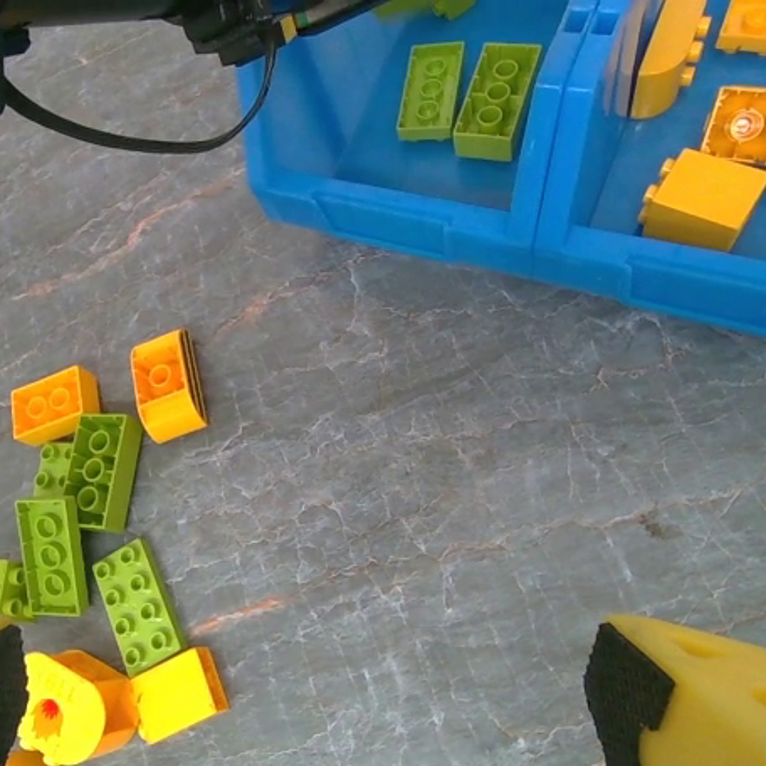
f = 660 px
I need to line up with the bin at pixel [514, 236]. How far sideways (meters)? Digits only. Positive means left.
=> -0.094
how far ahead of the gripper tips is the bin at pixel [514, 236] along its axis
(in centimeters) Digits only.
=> 22.6
